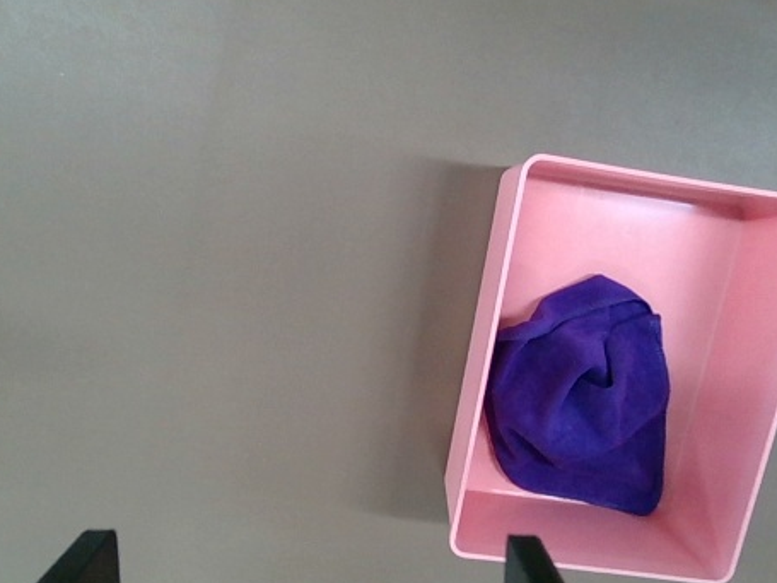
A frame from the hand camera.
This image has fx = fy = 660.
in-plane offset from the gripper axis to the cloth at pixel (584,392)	Right 8.1 in, then down 2.3 in.
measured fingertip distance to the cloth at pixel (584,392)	17.7 in.
